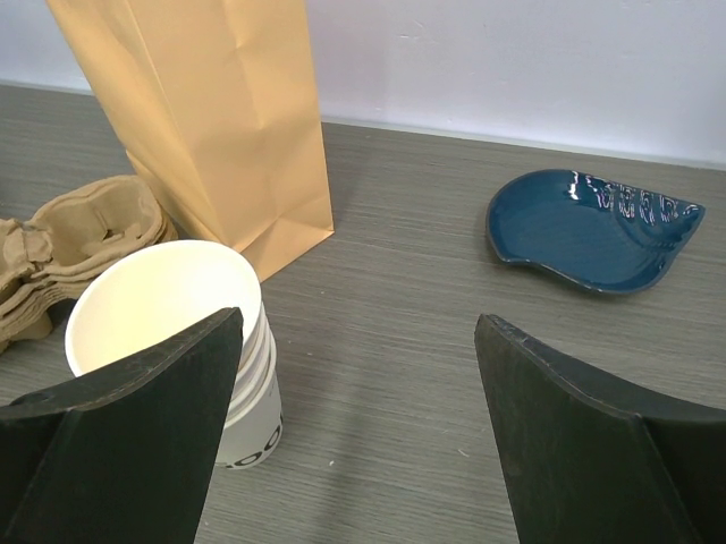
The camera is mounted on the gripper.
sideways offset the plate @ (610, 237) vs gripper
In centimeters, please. 24.4 centimetres to the right
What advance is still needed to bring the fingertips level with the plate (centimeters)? 22.4 centimetres
